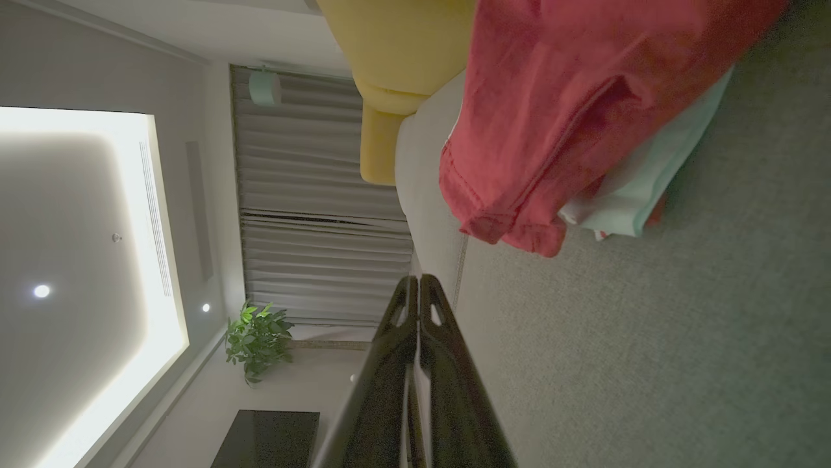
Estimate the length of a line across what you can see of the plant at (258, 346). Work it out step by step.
True size ≈ 71.8 cm
Opposite edges: (256, 382), (260, 311)
Size in the image = √((260 - 256)² + (382 - 311)²) = 71 px
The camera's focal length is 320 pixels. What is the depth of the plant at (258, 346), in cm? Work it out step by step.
Depth = focal length × true size / size in the image = 320 × 71.8 / 71 = 323.6 cm
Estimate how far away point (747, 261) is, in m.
0.102
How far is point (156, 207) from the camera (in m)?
2.636
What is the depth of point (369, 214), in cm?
376.0
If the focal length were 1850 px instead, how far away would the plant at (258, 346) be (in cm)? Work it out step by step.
Depth = focal length × true size / size in the image = 1850 × 71.8 / 71 = 1870.8 cm
